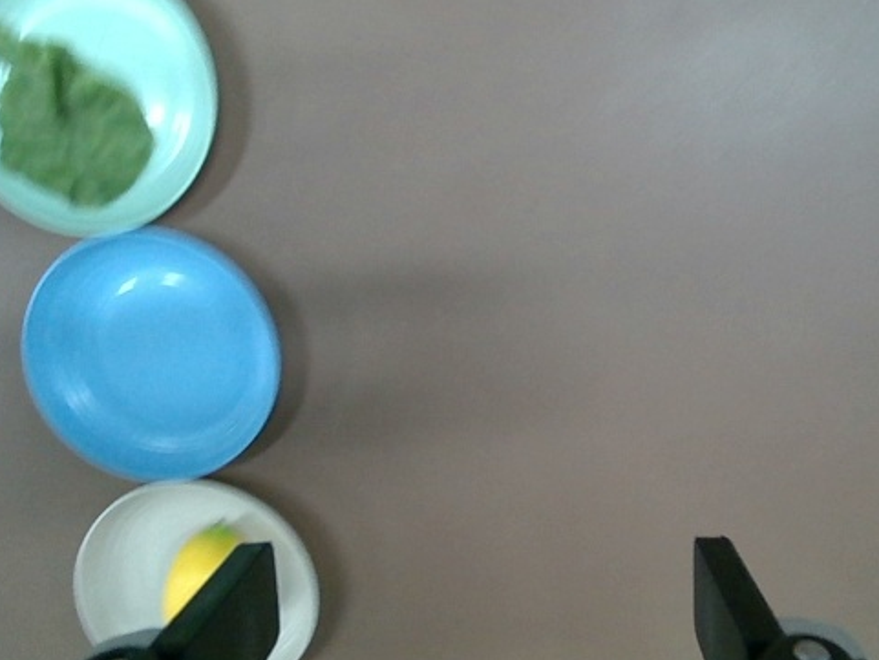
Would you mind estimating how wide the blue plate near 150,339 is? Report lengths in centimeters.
19 centimeters.
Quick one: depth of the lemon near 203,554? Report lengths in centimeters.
53 centimeters.
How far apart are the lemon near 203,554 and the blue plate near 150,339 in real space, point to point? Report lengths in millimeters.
169 millimeters.
